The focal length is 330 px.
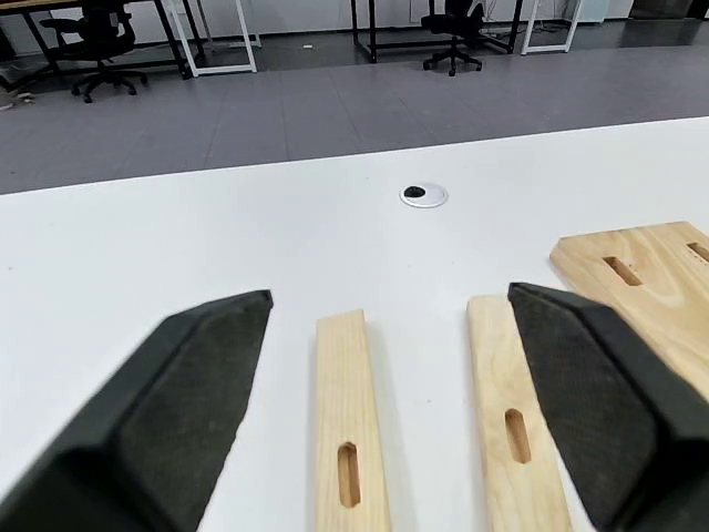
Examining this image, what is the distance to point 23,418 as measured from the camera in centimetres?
21.8

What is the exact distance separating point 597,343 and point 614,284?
243 millimetres

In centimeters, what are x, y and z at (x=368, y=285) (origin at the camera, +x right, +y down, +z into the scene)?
(-0.6, 0.3, 30.3)

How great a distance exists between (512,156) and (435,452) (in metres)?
0.43

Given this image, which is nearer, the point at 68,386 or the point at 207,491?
the point at 207,491

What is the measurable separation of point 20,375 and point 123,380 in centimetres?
29.0

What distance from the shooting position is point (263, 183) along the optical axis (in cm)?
42.6

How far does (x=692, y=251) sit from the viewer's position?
0.28 metres

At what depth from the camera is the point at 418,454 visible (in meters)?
0.20

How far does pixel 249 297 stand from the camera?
0.286ft

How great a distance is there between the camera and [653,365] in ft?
0.18

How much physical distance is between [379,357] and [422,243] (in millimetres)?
144

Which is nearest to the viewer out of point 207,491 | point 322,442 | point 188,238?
point 207,491

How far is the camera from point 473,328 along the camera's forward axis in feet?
0.82

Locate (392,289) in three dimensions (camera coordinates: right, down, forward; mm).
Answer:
(16, 6, 299)

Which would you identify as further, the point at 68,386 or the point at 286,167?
the point at 286,167

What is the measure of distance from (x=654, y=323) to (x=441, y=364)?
0.15m

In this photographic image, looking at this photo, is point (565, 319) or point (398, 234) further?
point (398, 234)

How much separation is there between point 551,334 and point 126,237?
41.0 cm

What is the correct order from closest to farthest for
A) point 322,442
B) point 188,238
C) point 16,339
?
point 322,442
point 16,339
point 188,238

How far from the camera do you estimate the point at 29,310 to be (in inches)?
11.15

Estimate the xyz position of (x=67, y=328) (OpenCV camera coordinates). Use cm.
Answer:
(-24.9, 3.7, 27.0)

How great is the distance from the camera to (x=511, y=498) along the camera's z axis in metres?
0.17
